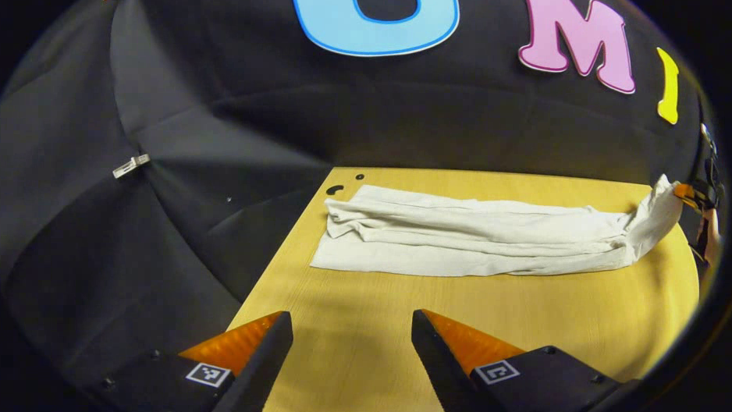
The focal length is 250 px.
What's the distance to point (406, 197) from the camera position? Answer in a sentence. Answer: Relative to the camera, point (406, 197) sits at a depth of 53.1 centimeters.
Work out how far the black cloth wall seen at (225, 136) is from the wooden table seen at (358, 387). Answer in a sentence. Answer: The vector from the black cloth wall seen at (225, 136) to the wooden table seen at (358, 387) has a length of 65.1 centimeters.
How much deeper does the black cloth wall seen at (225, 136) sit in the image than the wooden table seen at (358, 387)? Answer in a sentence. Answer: The range offset of the black cloth wall seen at (225, 136) beyond the wooden table seen at (358, 387) is 32.6 centimeters.
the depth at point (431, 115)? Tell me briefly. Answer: Measured from the camera, point (431, 115) is 45.5 centimeters away.
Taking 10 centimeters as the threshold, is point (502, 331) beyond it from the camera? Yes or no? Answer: yes
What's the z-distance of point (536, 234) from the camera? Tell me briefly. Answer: The camera sees point (536, 234) at a depth of 38.8 centimeters.
